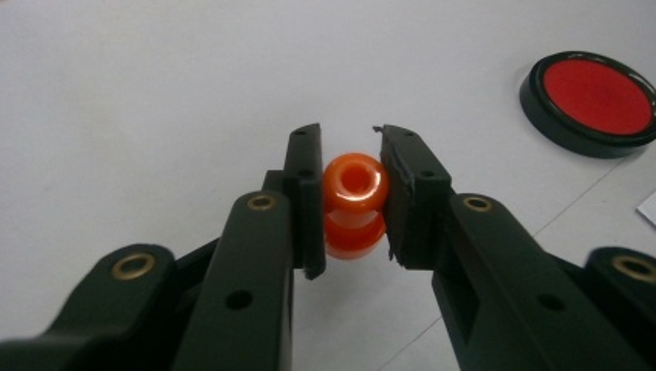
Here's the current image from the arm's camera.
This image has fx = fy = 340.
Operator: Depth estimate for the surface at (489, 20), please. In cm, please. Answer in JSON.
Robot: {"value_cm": 22.5}
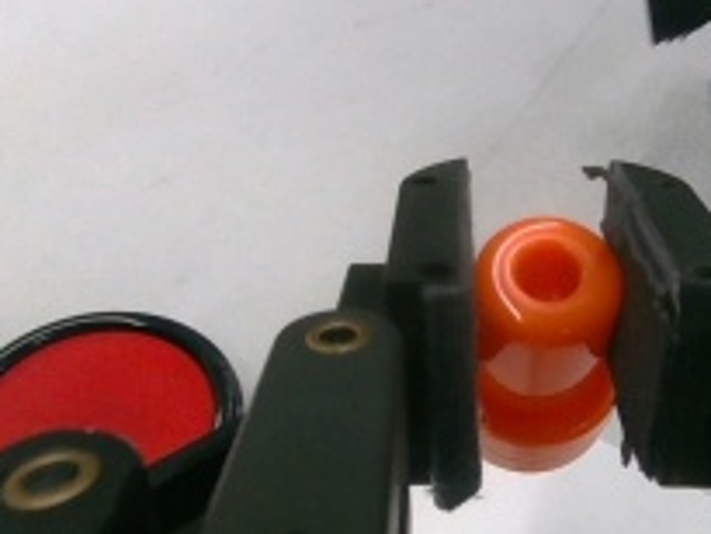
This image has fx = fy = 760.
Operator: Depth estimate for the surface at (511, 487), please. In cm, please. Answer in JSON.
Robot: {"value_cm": 19.5}
